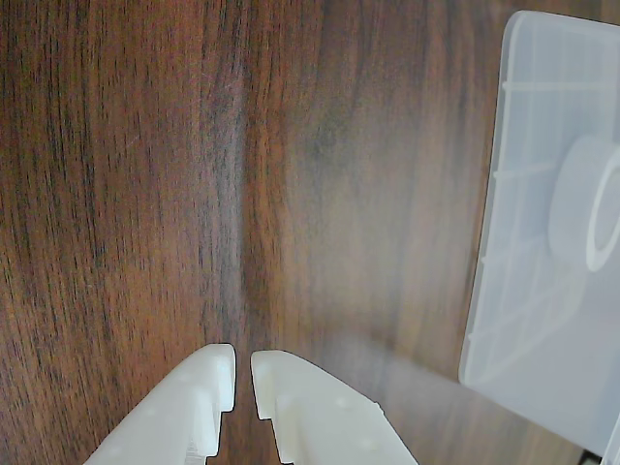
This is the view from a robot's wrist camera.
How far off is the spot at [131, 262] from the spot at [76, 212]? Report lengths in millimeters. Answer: Roughly 30 mm in a straight line.
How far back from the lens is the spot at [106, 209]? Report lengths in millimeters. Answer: The depth is 107 mm.
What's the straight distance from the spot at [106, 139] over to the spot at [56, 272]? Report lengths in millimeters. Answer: Around 63 mm, point to point.
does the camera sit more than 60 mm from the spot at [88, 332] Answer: yep
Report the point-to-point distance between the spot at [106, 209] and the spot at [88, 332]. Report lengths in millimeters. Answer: Looks like 61 mm.
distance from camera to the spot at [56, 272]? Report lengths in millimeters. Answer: Depth: 105 mm.
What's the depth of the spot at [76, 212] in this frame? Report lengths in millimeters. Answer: Roughly 104 mm.
